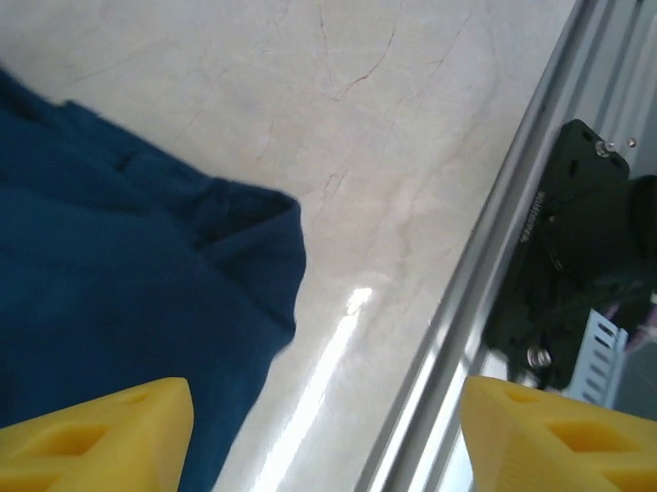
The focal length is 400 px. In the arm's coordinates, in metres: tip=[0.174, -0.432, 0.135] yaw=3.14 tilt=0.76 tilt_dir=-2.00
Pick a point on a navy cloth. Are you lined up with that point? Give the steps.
Navy cloth: at (149, 269)
Going straight down, the gripper lands at: (241, 368)
Offset right in the image: about -0.044 m
Offset up in the image: about 0.045 m
Image right, in the arm's axes = (cos(yaw), sin(yaw)) = (cos(3.14), sin(3.14)) = (-1.000, 0.002)
Image up, in the arm's axes = (-sin(yaw), cos(yaw)) = (-0.002, -1.000)
Move = offset right * image right + offset up * image up = -0.044 * (-1.000, 0.002) + 0.045 * (-0.002, -1.000) = (0.044, -0.045) m
Goal = tip + move = (0.174, -0.432) + (0.044, -0.045) = (0.218, -0.477) m
Distance to move = sqrt(0.044^2 + (-0.045)^2) = 0.063 m
Lined up (within 0.02 m)? 0.063 >= 0.02, so no
